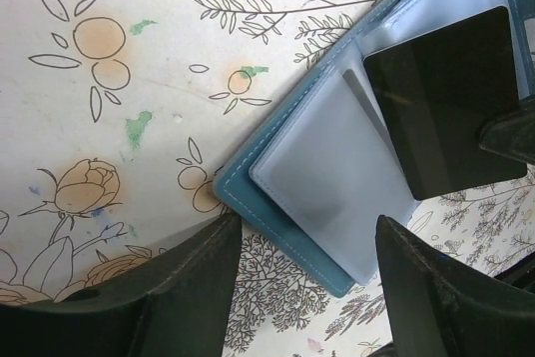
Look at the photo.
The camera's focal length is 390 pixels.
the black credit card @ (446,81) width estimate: 5 cm
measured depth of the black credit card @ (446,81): 16 cm
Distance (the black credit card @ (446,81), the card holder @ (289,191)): 8 cm
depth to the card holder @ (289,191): 15 cm
